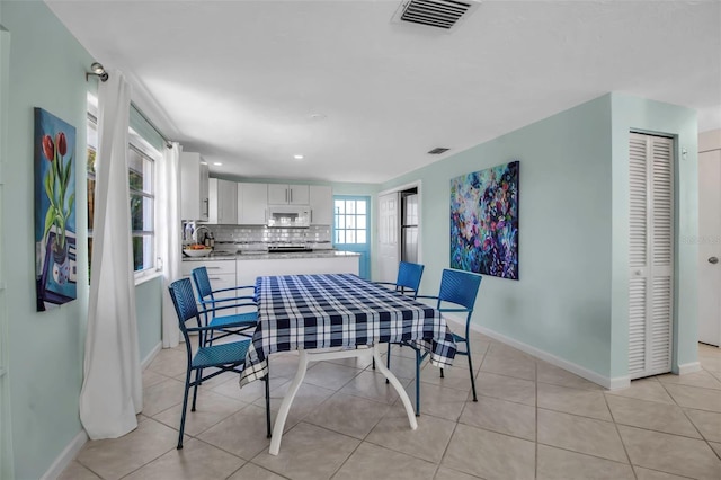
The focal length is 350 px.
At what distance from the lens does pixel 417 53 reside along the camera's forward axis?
2.06 meters

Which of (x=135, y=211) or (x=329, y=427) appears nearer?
(x=329, y=427)

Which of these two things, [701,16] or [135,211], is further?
[135,211]

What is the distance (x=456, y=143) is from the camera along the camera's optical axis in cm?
409

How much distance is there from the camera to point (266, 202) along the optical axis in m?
6.30

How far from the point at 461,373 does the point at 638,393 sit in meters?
1.26

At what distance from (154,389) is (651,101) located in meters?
4.50

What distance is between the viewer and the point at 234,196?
20.1ft

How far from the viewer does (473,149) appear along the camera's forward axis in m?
4.19

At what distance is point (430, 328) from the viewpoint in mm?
1955

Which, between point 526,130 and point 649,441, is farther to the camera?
point 526,130

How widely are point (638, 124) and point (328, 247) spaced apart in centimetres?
528

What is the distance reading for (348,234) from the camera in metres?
7.39

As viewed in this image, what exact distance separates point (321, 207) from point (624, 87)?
4932mm

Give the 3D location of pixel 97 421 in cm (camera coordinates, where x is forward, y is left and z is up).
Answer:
(200, 152, -105)

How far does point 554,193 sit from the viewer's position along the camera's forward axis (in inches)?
122

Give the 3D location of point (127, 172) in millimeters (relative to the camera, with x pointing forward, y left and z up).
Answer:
(2182, 1469, 423)

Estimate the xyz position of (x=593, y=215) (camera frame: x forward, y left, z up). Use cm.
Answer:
(274, -185, 19)

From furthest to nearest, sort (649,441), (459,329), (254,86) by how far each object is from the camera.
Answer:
(459,329) → (254,86) → (649,441)

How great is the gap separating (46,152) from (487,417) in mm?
2820

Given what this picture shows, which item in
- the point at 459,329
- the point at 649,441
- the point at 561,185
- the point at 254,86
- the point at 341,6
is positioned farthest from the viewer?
the point at 459,329

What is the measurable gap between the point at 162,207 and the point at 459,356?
10.9ft

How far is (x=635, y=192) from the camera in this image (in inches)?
108
